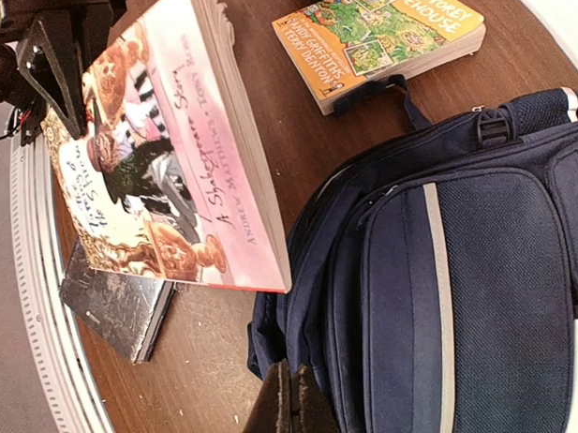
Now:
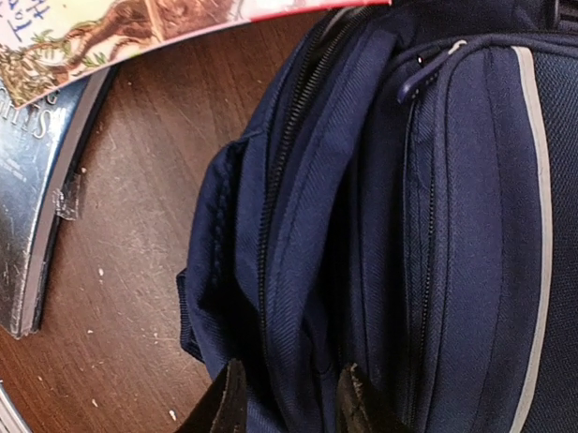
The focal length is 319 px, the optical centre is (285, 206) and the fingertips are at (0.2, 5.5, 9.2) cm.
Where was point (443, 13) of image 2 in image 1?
[396, 162]
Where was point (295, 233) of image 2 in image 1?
[297, 296]
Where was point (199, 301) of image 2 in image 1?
[257, 328]
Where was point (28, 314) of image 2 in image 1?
[144, 349]
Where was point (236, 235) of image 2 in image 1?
[277, 300]
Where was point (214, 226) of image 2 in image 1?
[266, 295]
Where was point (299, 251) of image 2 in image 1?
[299, 303]
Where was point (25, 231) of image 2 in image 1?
[151, 296]
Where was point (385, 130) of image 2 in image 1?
[348, 245]
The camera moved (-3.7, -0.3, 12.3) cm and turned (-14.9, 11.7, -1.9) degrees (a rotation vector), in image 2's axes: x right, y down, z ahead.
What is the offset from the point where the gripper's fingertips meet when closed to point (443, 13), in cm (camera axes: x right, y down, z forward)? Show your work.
In image 1: (396, 162)
Lens distortion: too large to triangulate
Estimated depth ~ 12.1 cm
Right of the camera ~ 7.6 cm
Down from the camera ~ -9.3 cm
Offset = (right, down, depth) - fingertips = (7.6, -9.3, 12.1) - (0.2, 5.5, 9.2) = (7.4, -14.8, 2.9) cm
Is that point where the fingertips would close? no
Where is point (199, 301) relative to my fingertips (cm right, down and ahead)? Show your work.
In image 1: (257, 328)
Lens distortion: too large to triangulate
Estimated depth ~ 10.2 cm
Right of the camera ~ -2.9 cm
Down from the camera ~ 3.2 cm
Offset = (right, down, depth) - fingertips = (-2.9, 3.2, 10.2) - (0.2, 5.5, 9.2) = (-3.1, -2.3, 1.0) cm
Is that point where the fingertips would close? no
